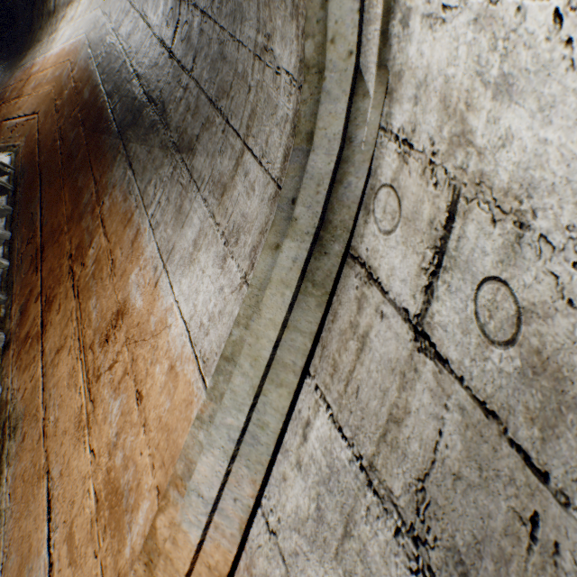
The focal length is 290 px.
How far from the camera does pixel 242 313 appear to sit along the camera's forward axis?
33.6 inches

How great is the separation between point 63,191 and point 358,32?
79.3 inches

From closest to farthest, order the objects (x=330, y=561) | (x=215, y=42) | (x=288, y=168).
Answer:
(x=330, y=561)
(x=288, y=168)
(x=215, y=42)

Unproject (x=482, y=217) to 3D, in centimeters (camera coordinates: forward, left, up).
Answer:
(58, -39, 14)

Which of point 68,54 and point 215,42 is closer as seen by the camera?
point 215,42

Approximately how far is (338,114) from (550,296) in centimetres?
64

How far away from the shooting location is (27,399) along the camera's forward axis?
1.31 meters

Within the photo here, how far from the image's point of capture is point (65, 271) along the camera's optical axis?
1.53m

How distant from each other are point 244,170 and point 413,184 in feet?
2.12

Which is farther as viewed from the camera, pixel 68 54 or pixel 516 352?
pixel 68 54

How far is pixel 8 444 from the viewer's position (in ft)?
4.16

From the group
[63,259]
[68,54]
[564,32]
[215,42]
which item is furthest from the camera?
[68,54]

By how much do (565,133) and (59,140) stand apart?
9.80ft

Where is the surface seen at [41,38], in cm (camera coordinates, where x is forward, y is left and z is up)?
(394, 337, 341)

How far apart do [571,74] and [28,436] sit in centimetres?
198

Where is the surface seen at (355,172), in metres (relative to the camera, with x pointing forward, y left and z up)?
(0.77, -0.18, 0.31)

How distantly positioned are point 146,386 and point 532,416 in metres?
1.04

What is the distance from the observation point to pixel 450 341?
60 cm

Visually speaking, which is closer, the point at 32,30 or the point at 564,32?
the point at 564,32

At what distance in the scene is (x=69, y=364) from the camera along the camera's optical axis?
4.08 ft

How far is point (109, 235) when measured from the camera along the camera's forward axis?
143 cm

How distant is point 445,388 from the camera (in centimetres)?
59

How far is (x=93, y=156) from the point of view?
1.84 meters
